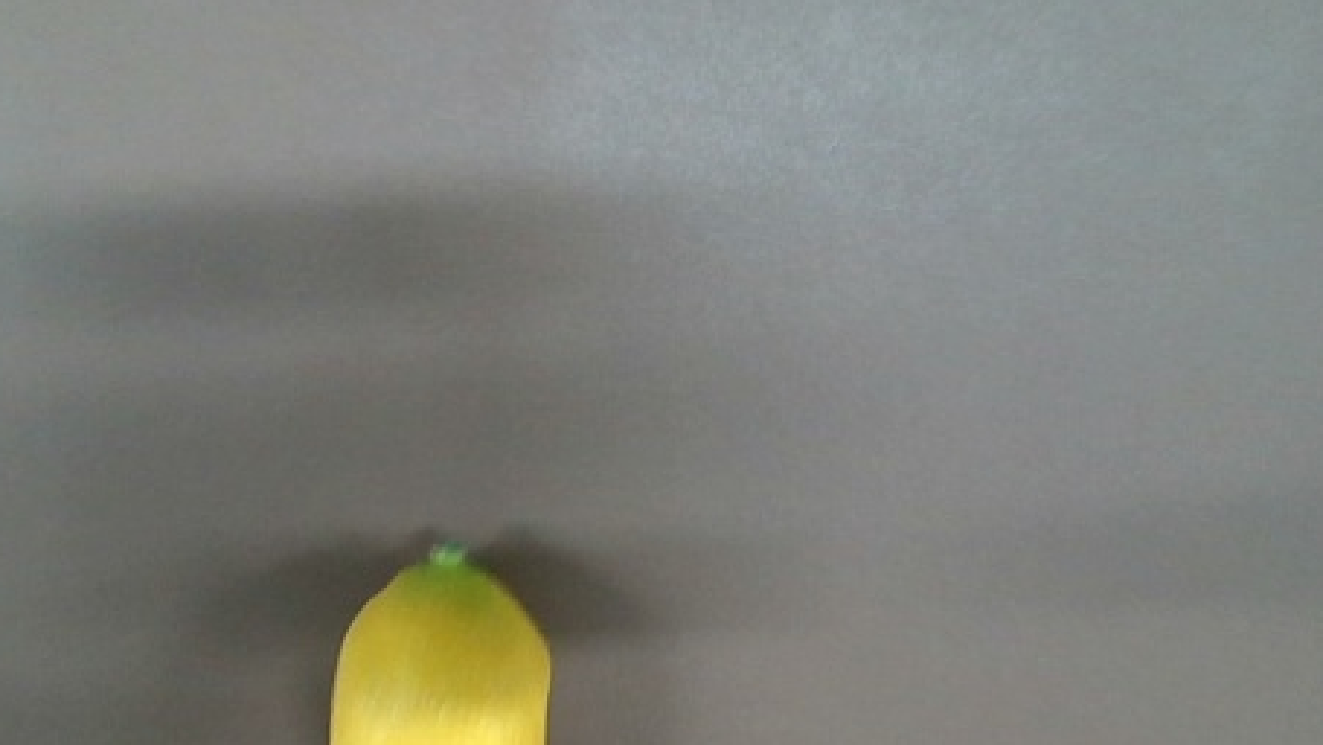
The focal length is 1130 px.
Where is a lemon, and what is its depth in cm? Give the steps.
Pixel: (440, 676)
Endpoints: (333, 710), (546, 717)
Apparent size = sqrt((546 - 333)^2 + (717 - 710)^2) = 213 px
Actual size: about 5.4 cm
Depth = focal length * actual size / apparent size = 1130 * 5.4 / 213 = 28.6 cm
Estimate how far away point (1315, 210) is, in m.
0.29
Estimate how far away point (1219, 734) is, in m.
0.33
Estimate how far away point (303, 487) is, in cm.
31.9
